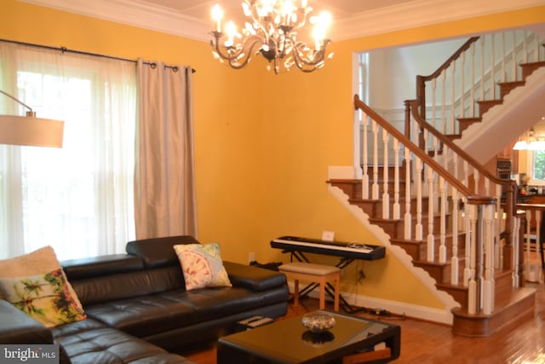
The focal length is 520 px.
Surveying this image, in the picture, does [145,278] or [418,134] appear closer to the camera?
[145,278]

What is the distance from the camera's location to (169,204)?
4938 mm

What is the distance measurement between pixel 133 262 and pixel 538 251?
475 cm

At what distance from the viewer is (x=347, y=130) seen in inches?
208

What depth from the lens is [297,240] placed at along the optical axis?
5.34 m

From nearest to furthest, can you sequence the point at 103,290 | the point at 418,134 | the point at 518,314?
the point at 103,290 < the point at 518,314 < the point at 418,134

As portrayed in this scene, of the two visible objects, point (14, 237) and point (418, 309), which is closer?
point (14, 237)

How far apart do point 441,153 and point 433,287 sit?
73.4 inches

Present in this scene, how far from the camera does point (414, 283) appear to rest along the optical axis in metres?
4.80

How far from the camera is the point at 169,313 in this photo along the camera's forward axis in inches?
142

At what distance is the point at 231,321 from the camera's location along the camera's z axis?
3.99 metres

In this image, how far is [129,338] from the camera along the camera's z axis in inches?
119

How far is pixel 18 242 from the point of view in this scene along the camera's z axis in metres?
3.98

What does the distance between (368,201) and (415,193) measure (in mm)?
933

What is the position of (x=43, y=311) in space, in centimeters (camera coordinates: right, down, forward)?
(-146, 82, 330)

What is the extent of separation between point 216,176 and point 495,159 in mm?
6019

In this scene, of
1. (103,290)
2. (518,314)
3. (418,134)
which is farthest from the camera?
(418,134)

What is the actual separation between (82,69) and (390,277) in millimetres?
3362

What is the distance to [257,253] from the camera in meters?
5.98

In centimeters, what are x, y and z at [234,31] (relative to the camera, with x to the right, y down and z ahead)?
(-22, -89, 307)

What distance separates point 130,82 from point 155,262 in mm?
1643

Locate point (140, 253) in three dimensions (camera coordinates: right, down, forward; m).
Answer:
(-1.10, 0.59, 4.31)
